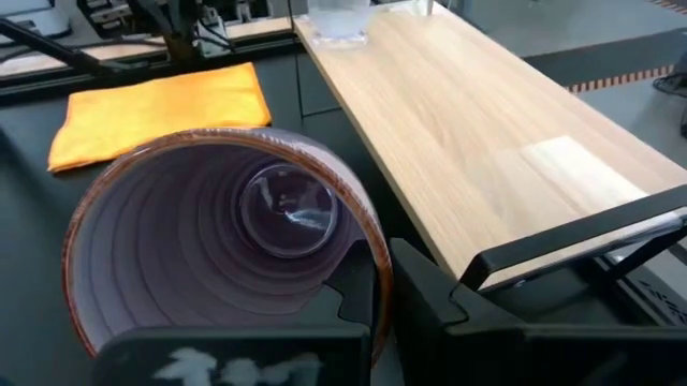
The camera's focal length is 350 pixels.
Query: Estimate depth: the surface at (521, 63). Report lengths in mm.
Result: Approx. 345 mm.
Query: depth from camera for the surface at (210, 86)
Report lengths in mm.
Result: Approx. 579 mm.
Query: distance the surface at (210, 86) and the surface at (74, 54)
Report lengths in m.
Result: Approx. 0.225 m.
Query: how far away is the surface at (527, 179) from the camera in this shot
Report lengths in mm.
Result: Approx. 239 mm.
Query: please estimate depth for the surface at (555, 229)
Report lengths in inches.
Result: Approx. 6.6 in.
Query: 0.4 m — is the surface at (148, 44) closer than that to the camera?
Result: No.
